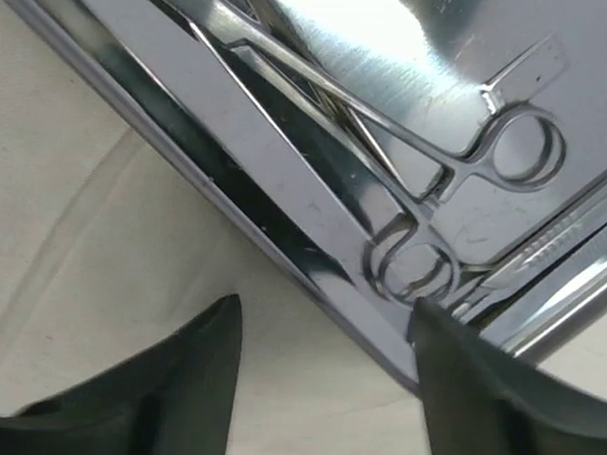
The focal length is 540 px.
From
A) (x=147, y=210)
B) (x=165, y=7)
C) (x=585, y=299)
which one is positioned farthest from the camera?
(x=585, y=299)

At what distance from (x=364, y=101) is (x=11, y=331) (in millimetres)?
106

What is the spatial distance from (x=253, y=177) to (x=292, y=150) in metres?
0.01

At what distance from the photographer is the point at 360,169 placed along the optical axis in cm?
14.2

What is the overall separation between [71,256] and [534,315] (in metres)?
0.15

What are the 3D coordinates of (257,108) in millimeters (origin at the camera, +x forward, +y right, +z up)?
(127, -11, 28)

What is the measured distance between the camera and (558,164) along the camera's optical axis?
0.525ft

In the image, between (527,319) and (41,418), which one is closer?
(41,418)

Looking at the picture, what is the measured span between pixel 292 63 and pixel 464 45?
1.76 inches

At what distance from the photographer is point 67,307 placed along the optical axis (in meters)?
0.14

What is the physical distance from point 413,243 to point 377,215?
17 mm

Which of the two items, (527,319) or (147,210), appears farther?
(527,319)

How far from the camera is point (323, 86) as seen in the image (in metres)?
0.13

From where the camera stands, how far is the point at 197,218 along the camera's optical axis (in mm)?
137

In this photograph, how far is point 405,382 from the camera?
17.9 cm

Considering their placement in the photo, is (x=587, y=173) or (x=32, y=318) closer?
(x=32, y=318)

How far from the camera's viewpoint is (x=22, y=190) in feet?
0.40

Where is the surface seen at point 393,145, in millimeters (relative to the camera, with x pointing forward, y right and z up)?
(141, 24, 22)

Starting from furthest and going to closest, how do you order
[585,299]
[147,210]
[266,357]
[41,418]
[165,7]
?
[585,299] → [266,357] → [147,210] → [165,7] → [41,418]

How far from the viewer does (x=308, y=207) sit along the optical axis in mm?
143

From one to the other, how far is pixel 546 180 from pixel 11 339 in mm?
157

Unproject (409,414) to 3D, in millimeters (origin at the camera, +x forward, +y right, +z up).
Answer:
(196, 40, -70)

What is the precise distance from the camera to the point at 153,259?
13.9 cm
